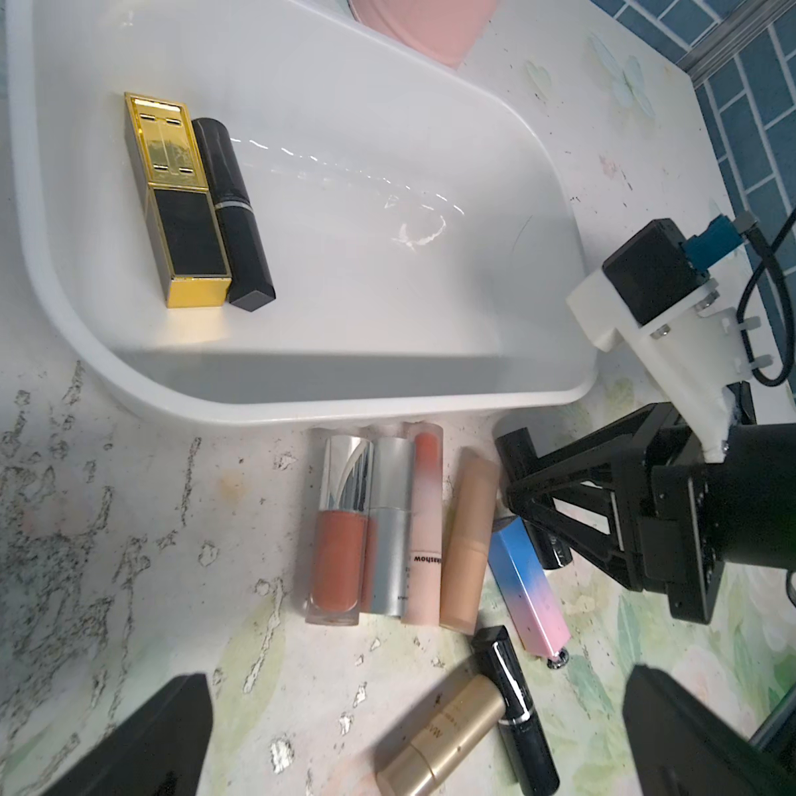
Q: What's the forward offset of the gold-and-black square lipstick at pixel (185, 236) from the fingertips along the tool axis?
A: 12 cm.
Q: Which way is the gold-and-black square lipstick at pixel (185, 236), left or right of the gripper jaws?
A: Left!
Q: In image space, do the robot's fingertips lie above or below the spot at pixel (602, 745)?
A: Above.
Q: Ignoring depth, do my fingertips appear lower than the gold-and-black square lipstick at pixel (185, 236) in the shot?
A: Yes.
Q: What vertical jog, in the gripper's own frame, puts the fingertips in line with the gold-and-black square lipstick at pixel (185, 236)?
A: Up: 7 cm.
